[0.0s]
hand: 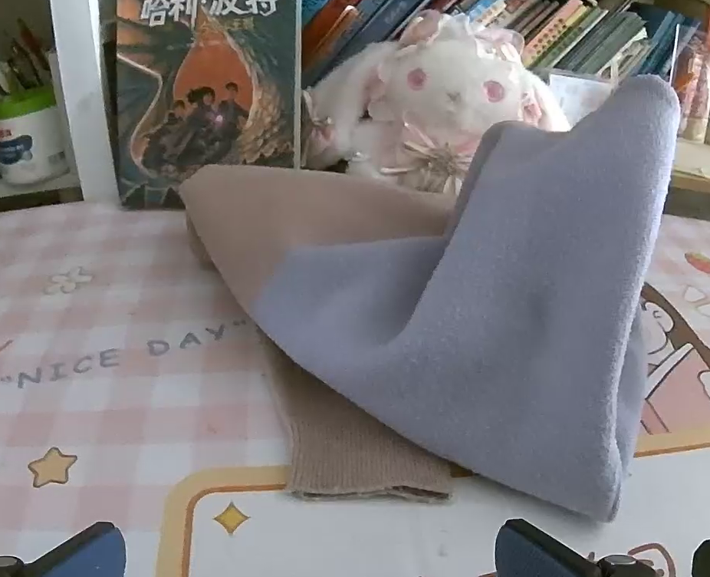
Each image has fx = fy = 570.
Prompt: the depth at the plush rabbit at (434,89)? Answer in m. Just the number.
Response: 0.438

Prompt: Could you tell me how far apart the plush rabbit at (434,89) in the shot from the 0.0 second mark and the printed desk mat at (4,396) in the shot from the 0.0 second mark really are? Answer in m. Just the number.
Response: 0.376

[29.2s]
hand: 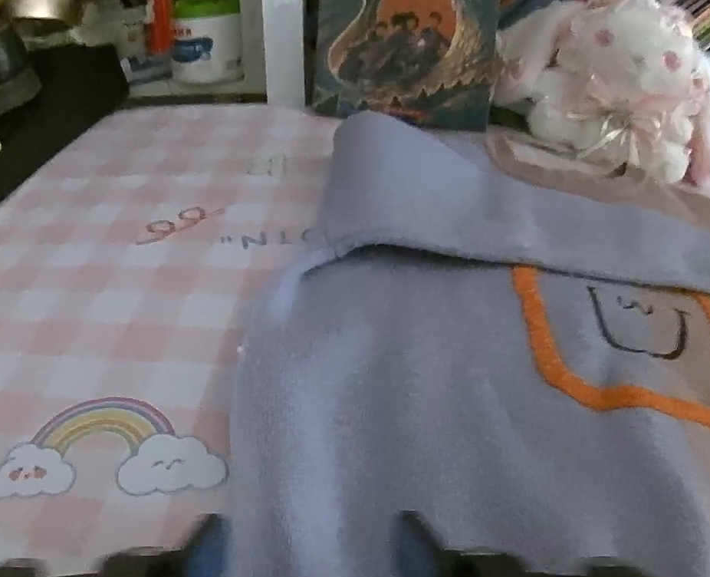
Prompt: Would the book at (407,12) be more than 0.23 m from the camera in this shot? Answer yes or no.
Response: yes

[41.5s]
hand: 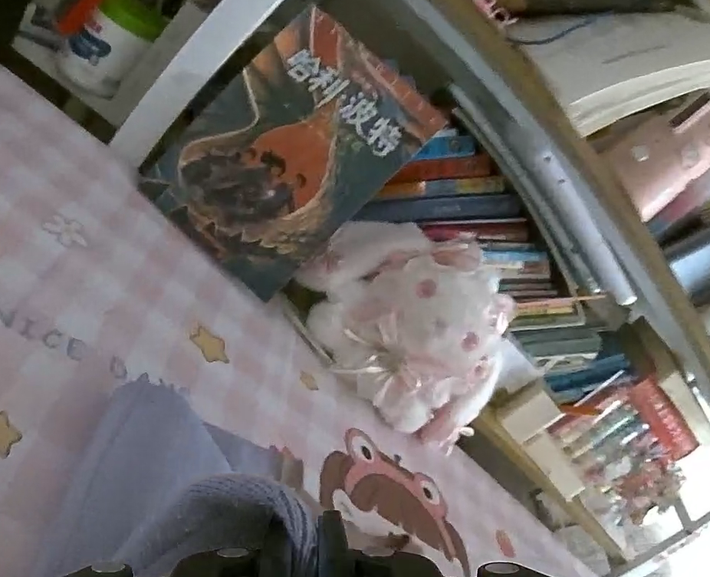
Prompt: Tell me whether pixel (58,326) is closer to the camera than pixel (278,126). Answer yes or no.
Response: yes

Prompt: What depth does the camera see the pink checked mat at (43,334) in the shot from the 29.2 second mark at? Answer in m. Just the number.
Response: 0.270

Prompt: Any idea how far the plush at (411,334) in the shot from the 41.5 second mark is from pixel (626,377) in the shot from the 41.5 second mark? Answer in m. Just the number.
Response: 0.392

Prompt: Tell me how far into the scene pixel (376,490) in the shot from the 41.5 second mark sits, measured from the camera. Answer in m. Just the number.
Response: 0.458

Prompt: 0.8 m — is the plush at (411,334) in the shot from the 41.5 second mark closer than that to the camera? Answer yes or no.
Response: yes

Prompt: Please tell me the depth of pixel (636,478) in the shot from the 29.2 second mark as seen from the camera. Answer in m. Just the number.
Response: 0.204

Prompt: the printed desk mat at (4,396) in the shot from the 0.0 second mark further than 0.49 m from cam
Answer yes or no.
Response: no

